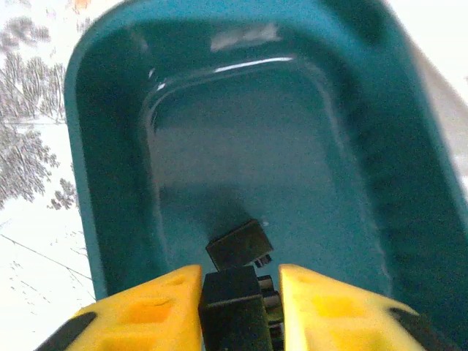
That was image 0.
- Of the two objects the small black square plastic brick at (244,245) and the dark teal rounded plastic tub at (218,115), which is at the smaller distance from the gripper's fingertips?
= small black square plastic brick
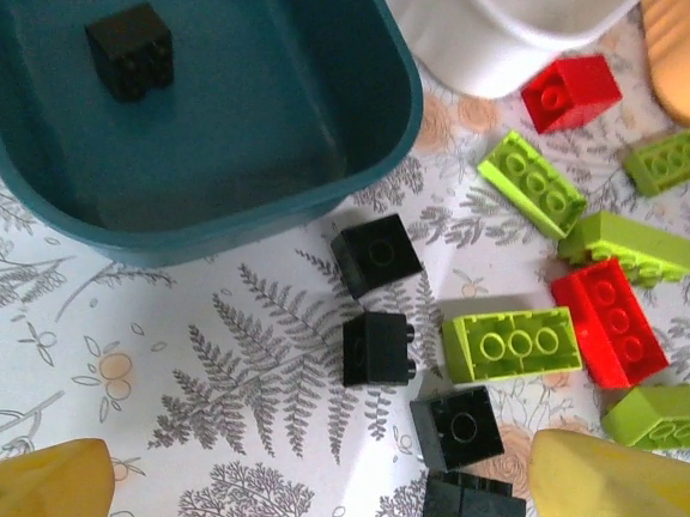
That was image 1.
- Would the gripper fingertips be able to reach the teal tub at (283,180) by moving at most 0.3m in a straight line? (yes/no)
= Yes
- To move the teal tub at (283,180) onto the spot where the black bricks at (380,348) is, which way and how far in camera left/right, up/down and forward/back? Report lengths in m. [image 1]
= 0.043 to the right, 0.081 down, 0.040 back
